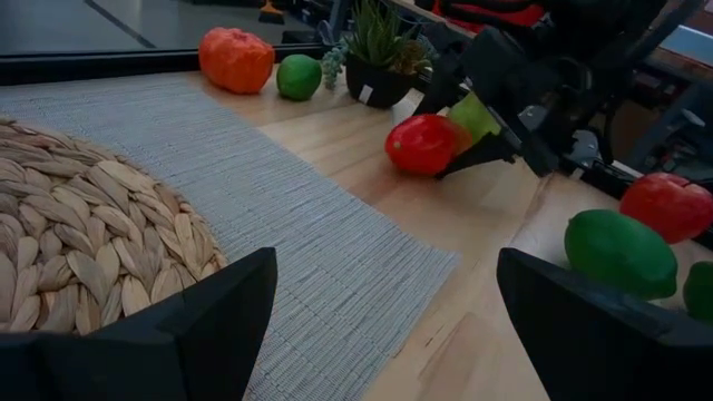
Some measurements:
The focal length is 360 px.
Operator: If the gripper moves 600 mm in the direction it points, is it still short of the red fruit seen at (421,139), or not? True or false?
Robot: false
Operator: Please say if the red fruit seen at (421,139) is on the left or right of the tool.
Robot: right
